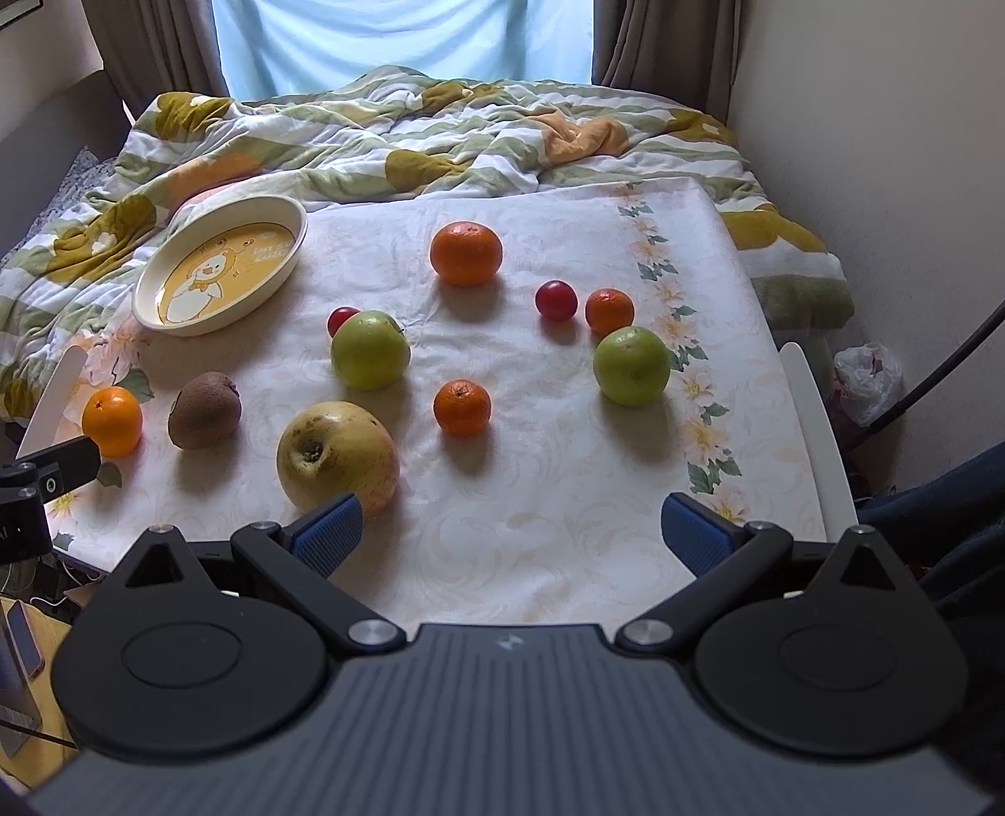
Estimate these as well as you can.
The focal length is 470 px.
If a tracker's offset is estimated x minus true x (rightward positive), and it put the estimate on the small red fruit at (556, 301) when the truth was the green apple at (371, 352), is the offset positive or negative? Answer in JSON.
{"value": "positive"}
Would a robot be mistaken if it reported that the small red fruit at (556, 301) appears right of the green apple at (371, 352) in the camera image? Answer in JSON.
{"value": "no"}
